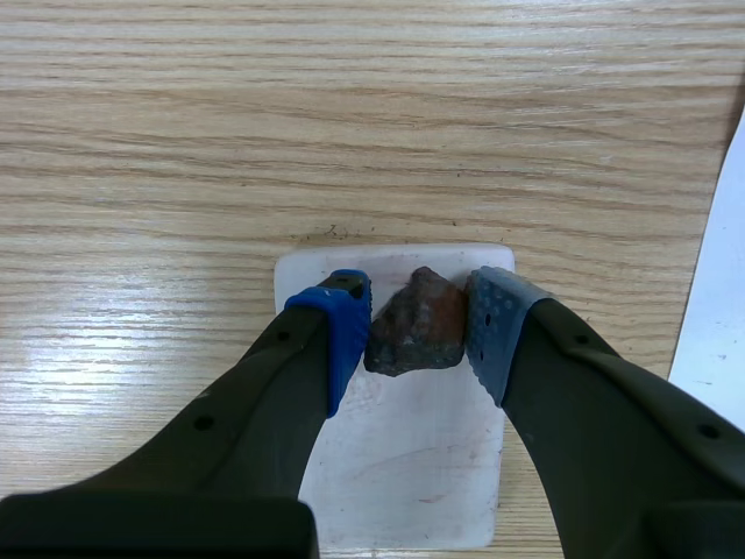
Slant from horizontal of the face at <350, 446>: 1 deg
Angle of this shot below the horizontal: 70 deg
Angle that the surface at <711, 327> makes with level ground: 0 deg
